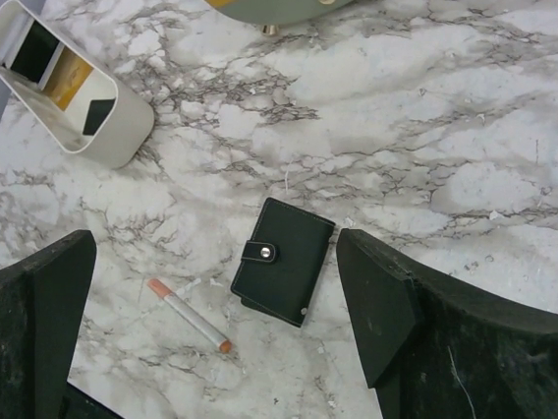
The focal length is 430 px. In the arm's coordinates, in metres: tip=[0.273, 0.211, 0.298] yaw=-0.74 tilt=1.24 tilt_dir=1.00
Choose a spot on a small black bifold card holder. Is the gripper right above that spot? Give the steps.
Small black bifold card holder: pixel (286, 247)
Going straight down, the gripper lands at: (365, 292)
Gap right in the picture: about -0.068 m
Gap up in the picture: about 0.046 m
Picture right, in the arm's axes = (cos(yaw), sin(yaw)) = (cos(-0.74), sin(-0.74)) = (0.738, -0.674)
Picture up, in the arm's axes = (-sin(yaw), cos(yaw)) = (0.674, 0.738)
Move = gap right * picture right + gap up * picture up = -0.068 * (0.738, -0.674) + 0.046 * (0.674, 0.738) = (-0.019, 0.080) m
New position = tip + move = (0.273, 0.211) + (-0.019, 0.080) = (0.254, 0.291) m
Distance to move = sqrt((-0.019)^2 + 0.080^2) = 0.082 m
Lined up (within 0.02 m)? 0.082 >= 0.02, so no
